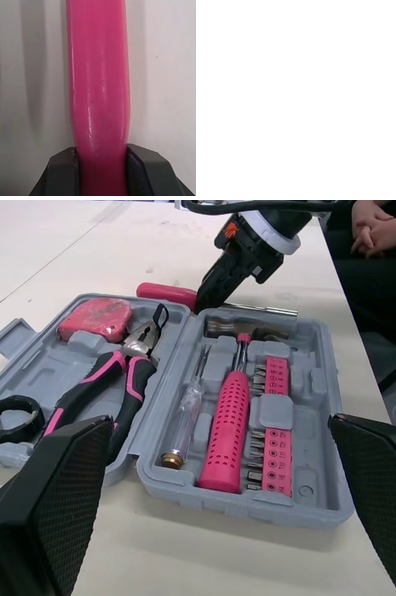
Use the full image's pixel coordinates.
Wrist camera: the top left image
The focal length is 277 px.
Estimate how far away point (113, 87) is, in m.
0.089
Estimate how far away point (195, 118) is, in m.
0.105
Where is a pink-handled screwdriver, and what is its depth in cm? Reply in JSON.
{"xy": [97, 64], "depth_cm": 8.9}
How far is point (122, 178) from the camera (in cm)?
8.9
